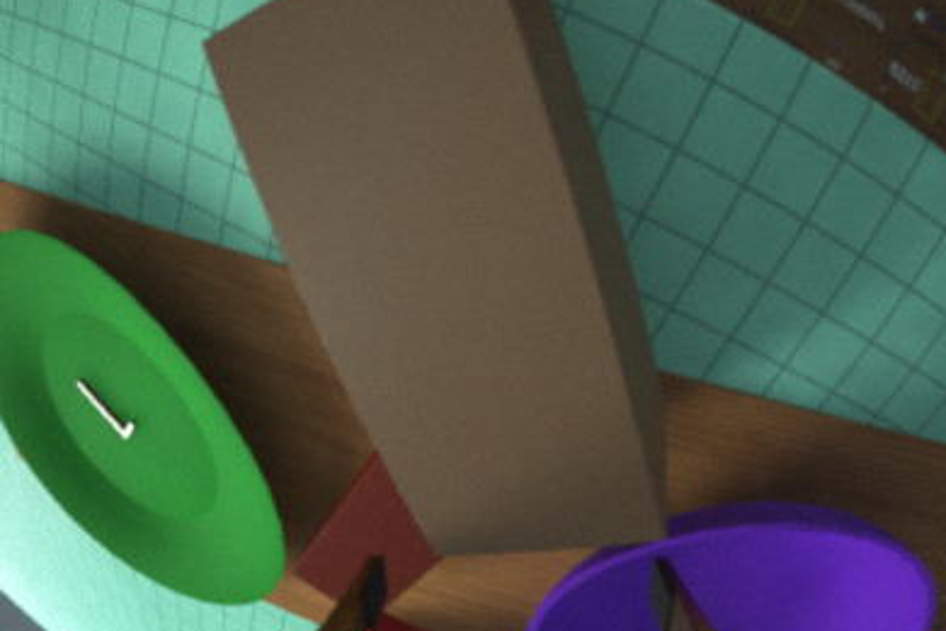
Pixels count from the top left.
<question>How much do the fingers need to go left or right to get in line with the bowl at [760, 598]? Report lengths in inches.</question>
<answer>3.8 inches right, more or less.</answer>
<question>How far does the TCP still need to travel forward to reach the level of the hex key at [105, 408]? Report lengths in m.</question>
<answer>0.072 metres ahead.</answer>
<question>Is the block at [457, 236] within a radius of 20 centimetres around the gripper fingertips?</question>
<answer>Yes</answer>
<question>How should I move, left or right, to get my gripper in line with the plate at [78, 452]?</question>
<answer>Left, no doubt.</answer>
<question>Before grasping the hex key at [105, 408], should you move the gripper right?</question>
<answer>No</answer>
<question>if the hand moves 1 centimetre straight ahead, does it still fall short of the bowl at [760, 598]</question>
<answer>Yes</answer>
